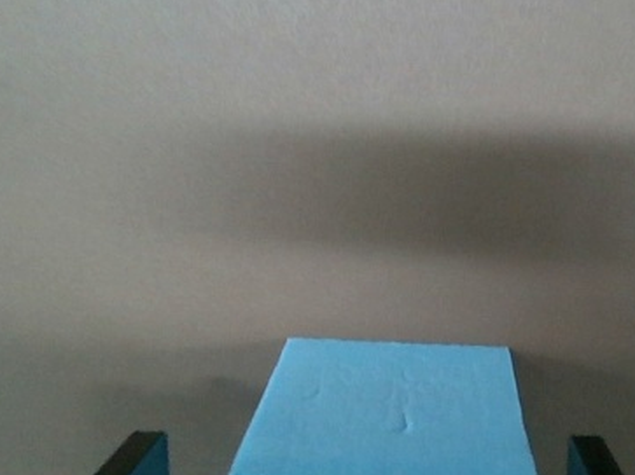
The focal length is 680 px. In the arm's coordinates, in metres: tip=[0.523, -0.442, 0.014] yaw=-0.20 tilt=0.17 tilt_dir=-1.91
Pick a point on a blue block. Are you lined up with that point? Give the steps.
Blue block: pixel (382, 465)
Spot straight below the gripper: (370, 448)
Error right in the picture ≈ 0.005 m
Error up in the picture ≈ 0.018 m (measured in the arm's xy plane; from this camera angle, the point appears below the landing spot)
Picture right, in the arm's axes = (cos(yaw), sin(yaw)) = (cos(-0.20), sin(-0.20)) = (0.980, -0.199)
Picture up, in the arm's axes = (-sin(yaw), cos(yaw)) = (0.199, 0.980)
Move = error right · picture right + error up · picture up = 0.005 · (0.980, -0.199) + 0.018 · (0.199, 0.980) = (0.008, 0.017) m
Goal = tip + move = (0.523, -0.442) + (0.008, 0.017) = (0.531, -0.425) m
Length of the move = √(0.008² + 0.017²) = 0.019 m
Lined up (within 0.02 m)? 0.019 < 0.02, so yes
